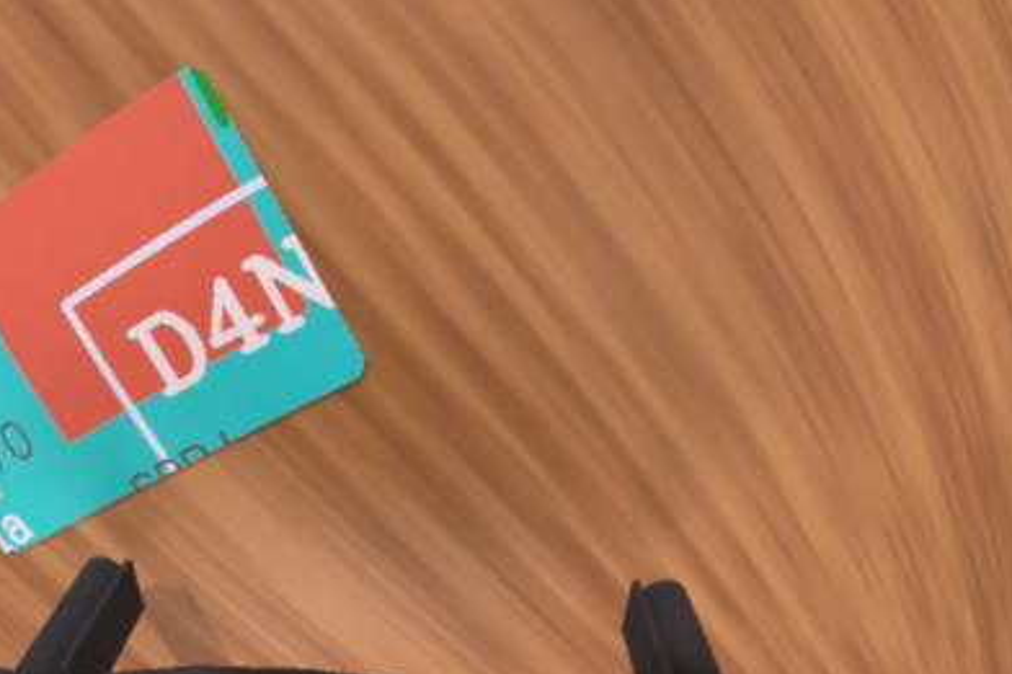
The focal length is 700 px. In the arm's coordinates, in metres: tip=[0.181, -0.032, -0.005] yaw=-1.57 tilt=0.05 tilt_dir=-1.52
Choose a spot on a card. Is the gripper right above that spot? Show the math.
Card: at (112, 318)
Where the gripper would land: (378, 559)
Offset right in the picture ≈ -0.042 m
Offset up in the picture ≈ 0.044 m
Picture right, in the arm's axes = (cos(yaw), sin(yaw)) = (cos(-1.57), sin(-1.57)) = (0.001, -1.000)
Picture up, in the arm's axes = (-sin(yaw), cos(yaw)) = (1.000, 0.001)
Move = offset right × picture right + offset up × picture up = -0.042 × (0.001, -1.000) + 0.044 × (1.000, 0.001) = (0.044, 0.042) m
Goal = tip + move = (0.181, -0.032) + (0.044, 0.042) = (0.225, 0.010) m
Length of the move = √(0.044² + 0.042²) = 0.061 m
Lined up (within 0.02 m)? 0.061 ≥ 0.02, so no
